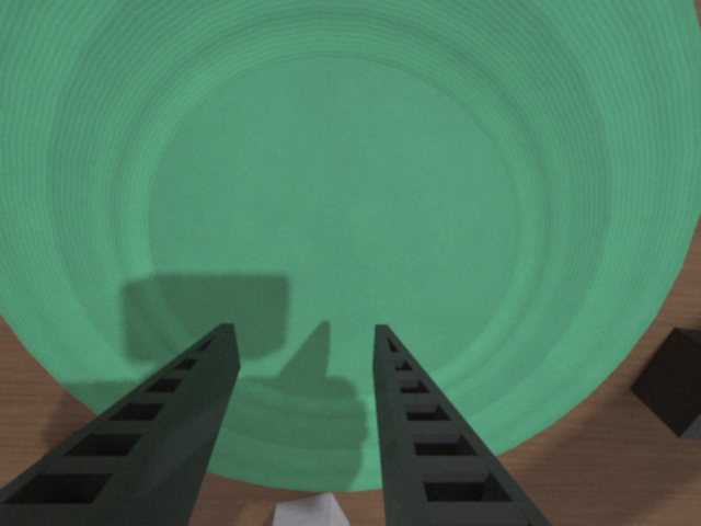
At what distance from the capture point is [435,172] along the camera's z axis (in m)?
0.116

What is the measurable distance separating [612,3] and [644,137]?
40 millimetres

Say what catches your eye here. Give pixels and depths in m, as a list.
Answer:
- plate (345, 204): 0.120 m

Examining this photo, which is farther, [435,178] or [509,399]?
[509,399]

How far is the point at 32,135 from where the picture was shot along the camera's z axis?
100 millimetres

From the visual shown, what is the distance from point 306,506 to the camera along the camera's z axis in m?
0.201

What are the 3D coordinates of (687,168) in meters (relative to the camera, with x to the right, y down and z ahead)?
(0.108, -0.030, 0.103)

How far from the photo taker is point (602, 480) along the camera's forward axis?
0.203 m

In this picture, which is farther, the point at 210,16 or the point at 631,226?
the point at 631,226

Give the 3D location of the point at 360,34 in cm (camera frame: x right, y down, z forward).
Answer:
(0.3, -6.9, 9.6)

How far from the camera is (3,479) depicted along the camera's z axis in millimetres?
193

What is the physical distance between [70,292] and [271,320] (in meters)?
0.077

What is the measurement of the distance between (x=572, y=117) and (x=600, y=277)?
0.063 meters

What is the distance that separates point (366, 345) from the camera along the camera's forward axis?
0.149 meters

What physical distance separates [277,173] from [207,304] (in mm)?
65

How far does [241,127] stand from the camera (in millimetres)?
108

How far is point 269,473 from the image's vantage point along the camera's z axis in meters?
0.168

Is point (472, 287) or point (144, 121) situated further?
point (472, 287)
